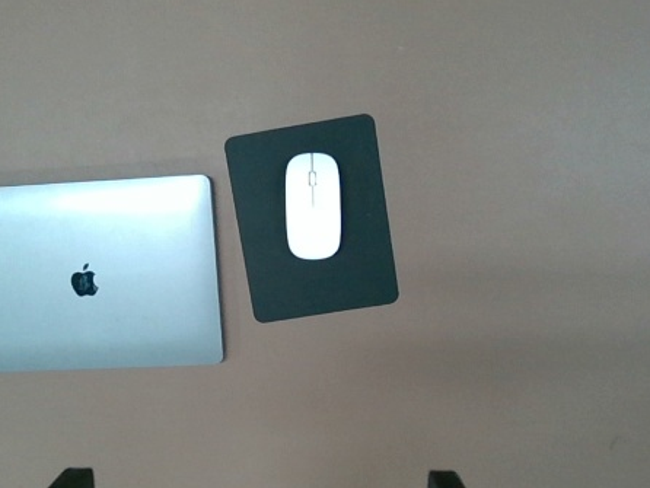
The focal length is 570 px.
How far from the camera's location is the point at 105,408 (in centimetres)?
63.7

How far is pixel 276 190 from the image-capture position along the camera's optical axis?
0.622 meters

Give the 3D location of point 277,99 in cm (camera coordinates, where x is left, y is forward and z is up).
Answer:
(5.1, 61.6, 15.4)

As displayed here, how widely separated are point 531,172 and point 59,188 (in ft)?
1.689

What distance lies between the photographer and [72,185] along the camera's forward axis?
61.0 cm

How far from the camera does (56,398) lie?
2.084 feet

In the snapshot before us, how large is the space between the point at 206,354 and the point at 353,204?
0.773ft

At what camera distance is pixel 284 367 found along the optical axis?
638 mm

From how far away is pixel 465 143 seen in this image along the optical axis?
24.56 inches

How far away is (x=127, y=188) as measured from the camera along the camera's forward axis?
61.1 cm

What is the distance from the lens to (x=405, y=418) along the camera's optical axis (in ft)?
2.117

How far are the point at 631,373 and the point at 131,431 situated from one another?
0.580 meters

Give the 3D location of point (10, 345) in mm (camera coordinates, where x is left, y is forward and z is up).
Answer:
(363, 625, -117)

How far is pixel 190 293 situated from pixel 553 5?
0.491 m

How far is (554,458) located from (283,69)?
53.7cm

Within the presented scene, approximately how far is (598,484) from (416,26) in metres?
0.558

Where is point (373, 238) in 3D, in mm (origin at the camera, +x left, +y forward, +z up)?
(-53, 628, 6)

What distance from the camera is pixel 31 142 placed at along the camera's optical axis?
2.014ft
